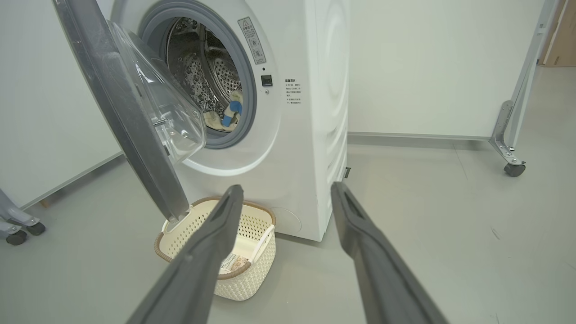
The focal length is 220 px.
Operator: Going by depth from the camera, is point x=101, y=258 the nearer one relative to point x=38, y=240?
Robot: yes
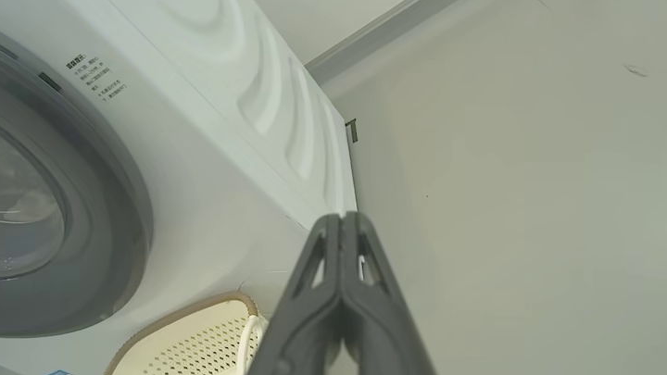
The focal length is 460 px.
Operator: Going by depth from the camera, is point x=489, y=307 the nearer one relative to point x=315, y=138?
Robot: yes
